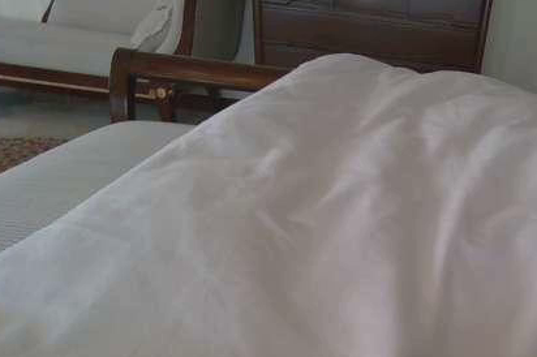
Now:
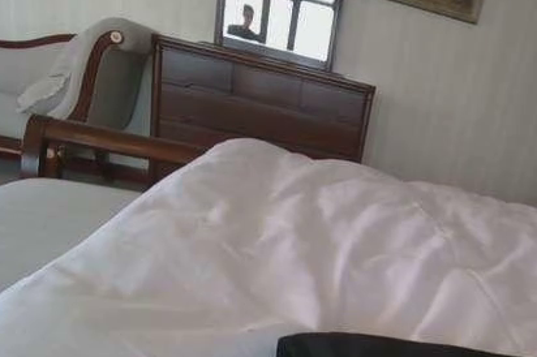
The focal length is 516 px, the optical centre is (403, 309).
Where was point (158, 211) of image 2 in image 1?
[185, 163]
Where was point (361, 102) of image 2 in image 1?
[480, 0]
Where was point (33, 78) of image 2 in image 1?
[144, 15]
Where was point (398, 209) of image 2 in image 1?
[530, 132]
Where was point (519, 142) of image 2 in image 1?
out of view
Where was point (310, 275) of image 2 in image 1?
[395, 258]
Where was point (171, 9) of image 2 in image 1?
out of view
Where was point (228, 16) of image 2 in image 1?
out of view
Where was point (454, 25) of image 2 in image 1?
out of view
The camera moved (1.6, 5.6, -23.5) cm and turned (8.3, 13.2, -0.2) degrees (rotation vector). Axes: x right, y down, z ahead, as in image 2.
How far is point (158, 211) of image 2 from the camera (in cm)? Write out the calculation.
In image 1: (185, 163)
Lens distortion: small
Without the rotation = (185, 163) rotated by (-8.3, -13.2, 0.2) degrees = (38, 226)
Parallax in x = 38 − 158 = -120 px
Pixels from centre = 38 − 403 = -365 px
Depth = (focal length × move right − pixels from centre × move ahead) / parallax = (516 × 1.6 − (-365) × (-23.5)) / (-120) = (825.6 − 8577.5) / (-120) = -7751.9 / (-120) = 64.6 cm
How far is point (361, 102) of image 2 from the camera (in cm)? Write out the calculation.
In image 1: (480, 0)
Lens distortion: small
Without the rotation = (480, 0) rotated by (-8.3, -13.2, 0.2) degrees = (360, 96)
Parallax in y = 96 − 102 = -6 px, too small to triangulate
Estimated depth ≈ 288.0 cm
